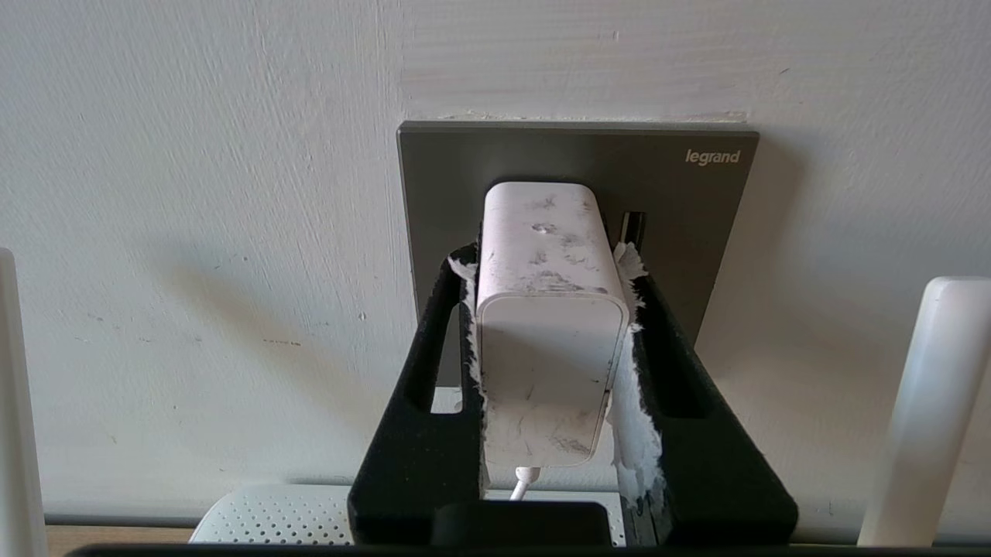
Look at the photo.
Jaw opening for the adapter located at column 551, row 341? Use centimetres. Digits only.
Answer:
2.9
How long is the adapter located at column 551, row 341 in reality? Use centimetres. Digits only.
Answer:
7.2
How far apart, point to point, are the wall socket located at column 697, row 200 and the adapter located at column 551, row 341? Use centimetres. Digits only.
Answer:
6.8
If I'm looking through this camera, how far away is the adapter located at column 551, row 341? Use centimetres. Digits only.
Answer:
10.1
Where along the depth axis is the wall socket located at column 697, row 200, counting from the camera? Use centimetres. Digits only.
Answer:
13.9
